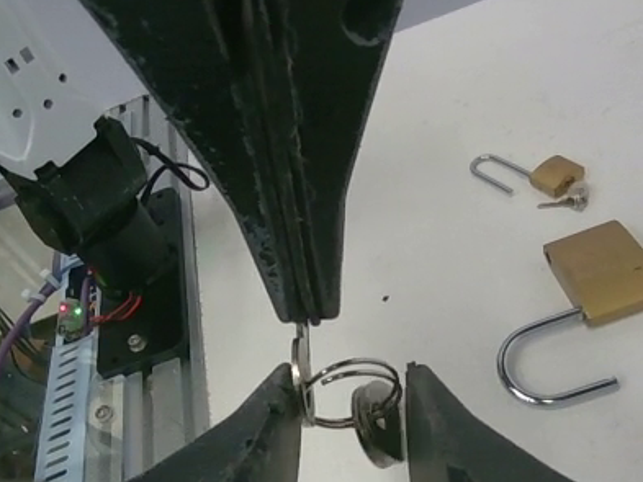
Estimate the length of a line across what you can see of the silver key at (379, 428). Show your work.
Actual span: about 1.9 cm
Endpoints: (370, 383), (387, 467)
Span in the image = sqrt((387 - 370)^2 + (467 - 383)^2) = 86 px
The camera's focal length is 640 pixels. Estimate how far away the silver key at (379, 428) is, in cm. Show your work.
Depth = focal length * actual span / span in the image = 640 * 1.9 / 86 = 14.1 cm
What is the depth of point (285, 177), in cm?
11.4
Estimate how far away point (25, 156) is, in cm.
38.1
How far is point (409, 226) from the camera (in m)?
0.478
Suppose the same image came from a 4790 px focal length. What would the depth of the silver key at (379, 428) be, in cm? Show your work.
Depth = focal length * actual span / span in the image = 4790 * 1.9 / 86 = 105.8 cm
